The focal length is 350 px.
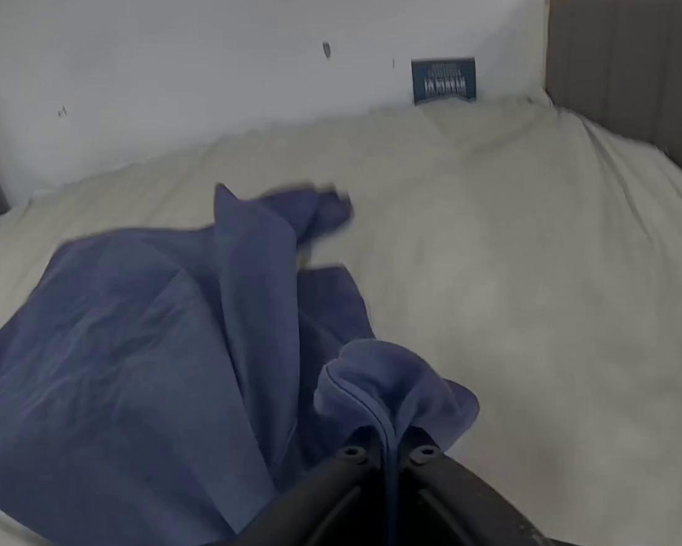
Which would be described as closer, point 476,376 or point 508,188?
point 476,376

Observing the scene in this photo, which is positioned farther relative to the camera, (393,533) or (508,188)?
(508,188)

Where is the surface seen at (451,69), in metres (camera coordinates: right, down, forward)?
(0.286, -0.566, 0.839)

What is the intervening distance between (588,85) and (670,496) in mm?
724

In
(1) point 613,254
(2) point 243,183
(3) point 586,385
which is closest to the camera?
(3) point 586,385

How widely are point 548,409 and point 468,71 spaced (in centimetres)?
94.3

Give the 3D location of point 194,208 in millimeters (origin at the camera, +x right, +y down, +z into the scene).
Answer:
(-233, -101, 528)

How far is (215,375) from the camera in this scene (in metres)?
0.224

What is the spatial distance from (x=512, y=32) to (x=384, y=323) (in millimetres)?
947

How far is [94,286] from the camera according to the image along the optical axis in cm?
35.1

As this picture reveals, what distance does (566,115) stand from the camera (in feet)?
1.901

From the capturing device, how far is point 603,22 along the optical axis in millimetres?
418

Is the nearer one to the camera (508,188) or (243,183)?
(508,188)

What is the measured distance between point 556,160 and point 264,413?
0.472 meters

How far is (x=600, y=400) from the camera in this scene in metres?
0.175

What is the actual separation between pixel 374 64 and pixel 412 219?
70.7 centimetres

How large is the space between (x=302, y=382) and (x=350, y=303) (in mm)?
85

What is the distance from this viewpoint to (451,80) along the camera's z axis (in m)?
0.856

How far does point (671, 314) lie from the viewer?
7.66 inches

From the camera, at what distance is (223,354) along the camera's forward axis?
0.235 m

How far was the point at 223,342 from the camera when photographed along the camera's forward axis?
0.246m

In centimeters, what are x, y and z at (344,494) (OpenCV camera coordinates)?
(-0.1, 5.1, 7.2)

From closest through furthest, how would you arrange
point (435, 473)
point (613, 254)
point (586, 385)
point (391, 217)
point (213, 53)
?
point (435, 473)
point (586, 385)
point (613, 254)
point (391, 217)
point (213, 53)
